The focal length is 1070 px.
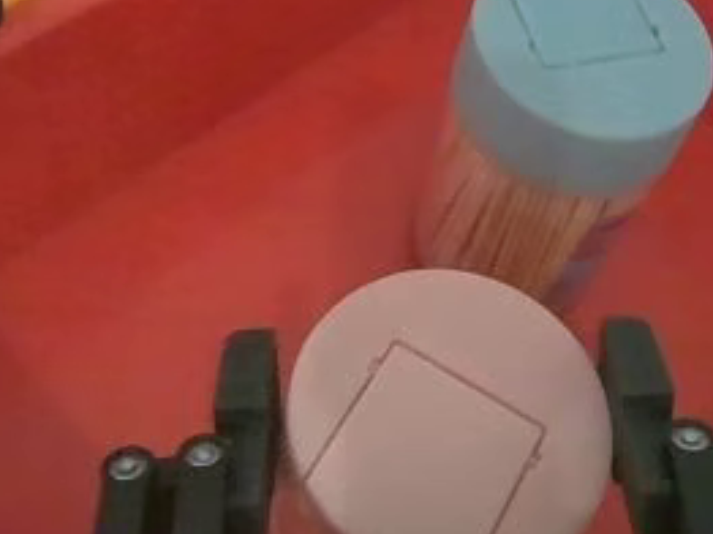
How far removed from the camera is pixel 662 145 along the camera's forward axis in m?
0.192

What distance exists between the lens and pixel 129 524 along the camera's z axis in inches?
5.06

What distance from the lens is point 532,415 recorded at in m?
0.156

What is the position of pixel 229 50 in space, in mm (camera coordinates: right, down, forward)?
(-30, -51, 248)

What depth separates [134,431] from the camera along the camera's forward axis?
0.233 m

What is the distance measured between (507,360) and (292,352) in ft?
0.304

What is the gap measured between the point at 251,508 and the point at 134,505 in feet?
0.046

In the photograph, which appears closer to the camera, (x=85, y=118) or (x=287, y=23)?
(x=85, y=118)

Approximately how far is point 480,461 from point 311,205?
12.0 cm

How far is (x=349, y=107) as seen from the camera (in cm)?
27.7

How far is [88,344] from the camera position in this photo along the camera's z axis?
24.0 centimetres

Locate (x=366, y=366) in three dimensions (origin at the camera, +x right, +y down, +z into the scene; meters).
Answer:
(0.001, 0.014, 0.162)

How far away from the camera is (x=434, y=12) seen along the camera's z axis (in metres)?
0.297

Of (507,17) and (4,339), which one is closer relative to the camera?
(507,17)

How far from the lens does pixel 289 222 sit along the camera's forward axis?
0.260m

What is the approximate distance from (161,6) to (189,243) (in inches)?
2.38

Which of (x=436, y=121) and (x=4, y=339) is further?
(x=436, y=121)

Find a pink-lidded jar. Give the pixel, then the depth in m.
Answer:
[431,456], 0.154 m
